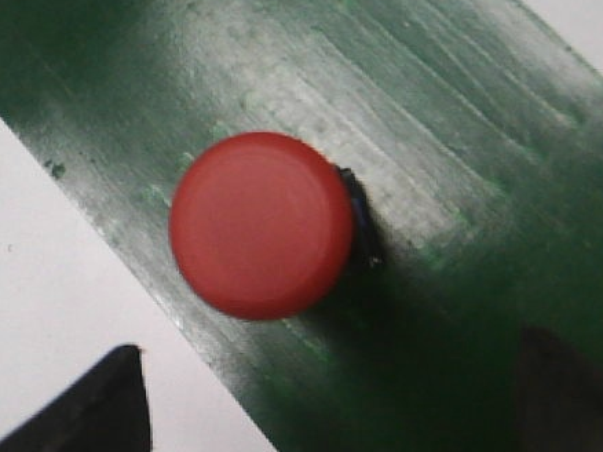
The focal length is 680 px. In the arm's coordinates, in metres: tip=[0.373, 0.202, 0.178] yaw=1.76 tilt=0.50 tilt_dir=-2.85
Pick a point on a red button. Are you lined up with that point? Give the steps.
Red button: at (260, 214)
Spot straight below the gripper: (358, 349)
Gap right in the picture: about -0.014 m
Gap up in the picture: about 0.031 m
Picture right, in the arm's axes = (cos(yaw), sin(yaw)) = (cos(1.76), sin(1.76)) = (-0.188, 0.982)
Picture up, in the arm's axes = (-sin(yaw), cos(yaw)) = (-0.982, -0.188)
Move = gap right * picture right + gap up * picture up = -0.014 * (-0.188, 0.982) + 0.031 * (-0.982, -0.188) = (-0.028, -0.020) m
Target = tip + move = (0.373, 0.202) + (-0.028, -0.020) = (0.345, 0.182) m
Length of the move = sqrt((-0.028)^2 + (-0.020)^2) = 0.034 m
Lined up (within 0.02 m)? 0.034 >= 0.02, so no
